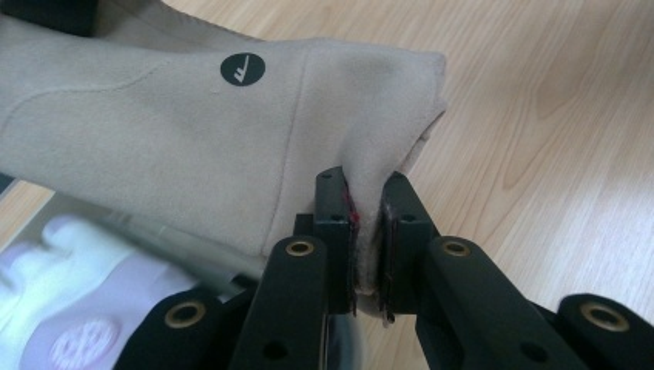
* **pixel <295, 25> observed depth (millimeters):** 341
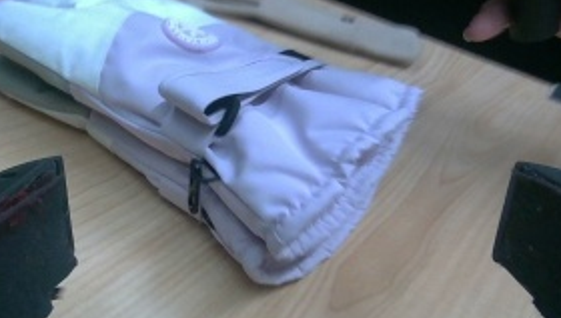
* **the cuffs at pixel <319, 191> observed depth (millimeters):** 170
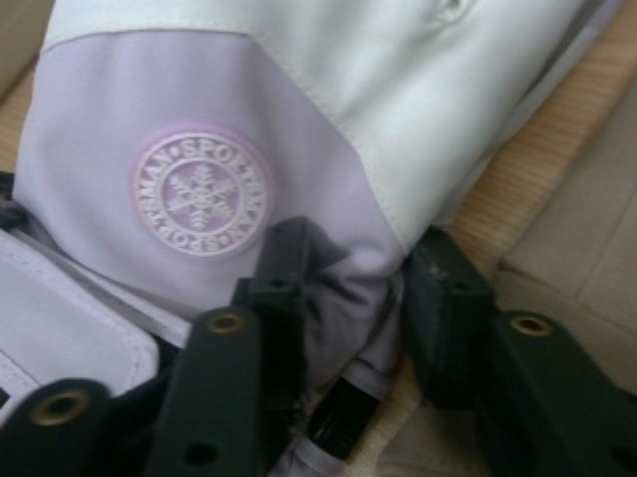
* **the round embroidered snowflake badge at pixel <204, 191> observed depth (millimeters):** 92
